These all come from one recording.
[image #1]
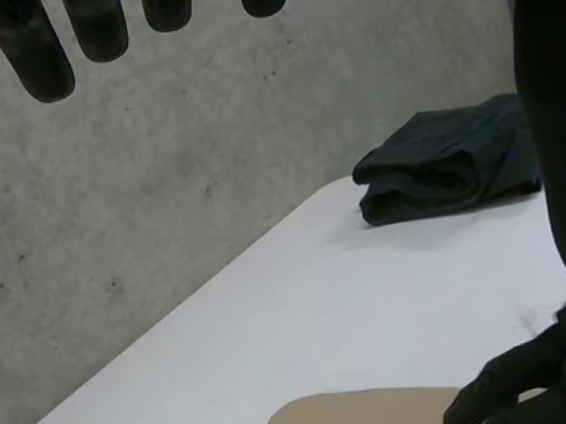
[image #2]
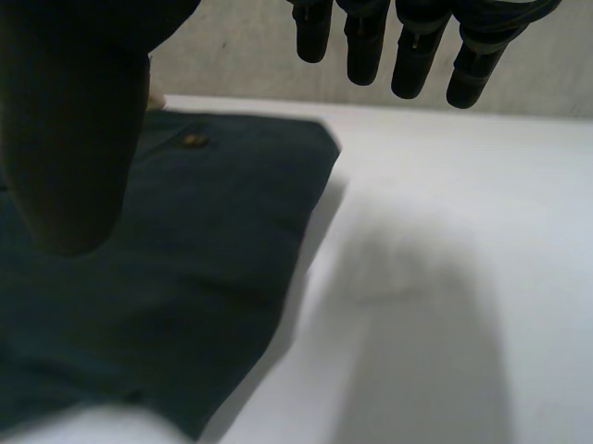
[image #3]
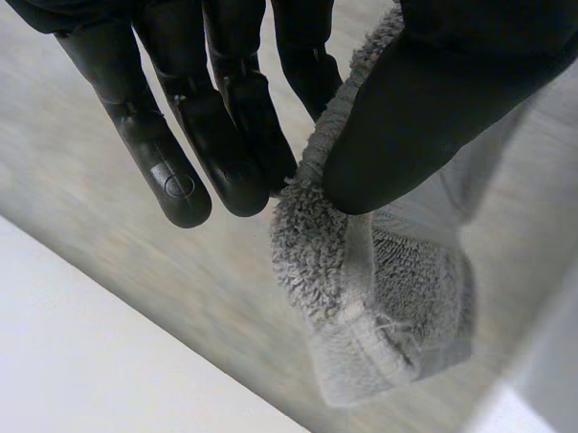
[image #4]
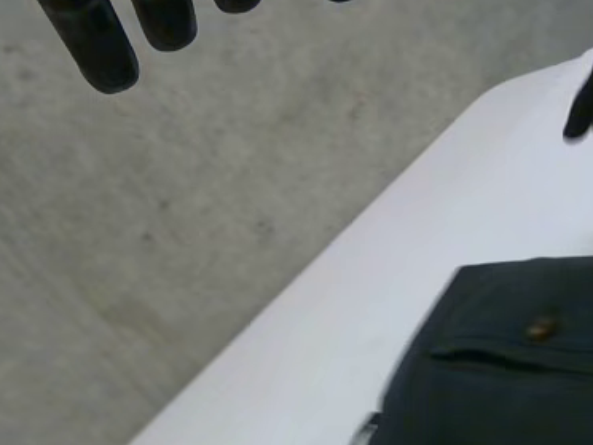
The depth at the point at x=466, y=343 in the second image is 17.3 cm.
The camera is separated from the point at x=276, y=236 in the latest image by 76.7 cm.
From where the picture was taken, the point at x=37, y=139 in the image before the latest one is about 67.1 cm away.
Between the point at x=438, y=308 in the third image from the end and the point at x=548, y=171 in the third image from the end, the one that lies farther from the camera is the point at x=548, y=171 in the third image from the end.
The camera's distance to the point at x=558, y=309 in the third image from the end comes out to 19.0 cm.
